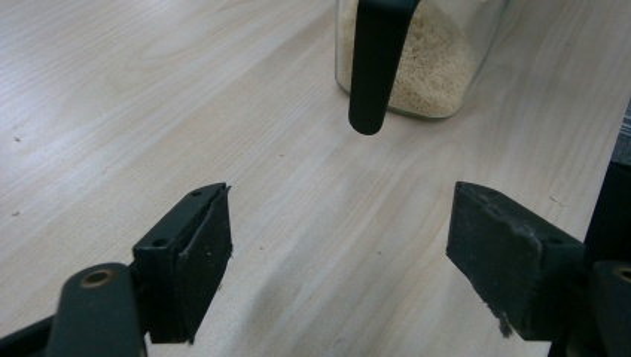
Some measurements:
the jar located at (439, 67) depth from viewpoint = 14 centimeters
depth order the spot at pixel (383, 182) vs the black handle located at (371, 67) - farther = the spot at pixel (383, 182)
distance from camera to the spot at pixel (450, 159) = 16 centimeters
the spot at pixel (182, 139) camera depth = 17 centimeters
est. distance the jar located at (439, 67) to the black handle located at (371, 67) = 4 centimeters
